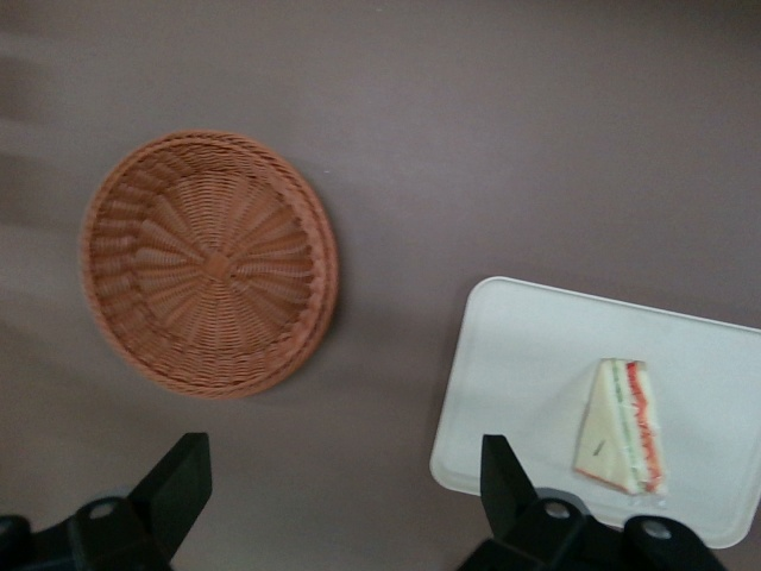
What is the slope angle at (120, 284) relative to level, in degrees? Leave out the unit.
53

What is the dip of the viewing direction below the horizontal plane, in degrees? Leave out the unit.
81

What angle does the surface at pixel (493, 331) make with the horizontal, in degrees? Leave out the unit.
1

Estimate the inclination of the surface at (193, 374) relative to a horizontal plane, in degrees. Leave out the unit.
51

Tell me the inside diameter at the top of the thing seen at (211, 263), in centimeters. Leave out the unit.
27.3

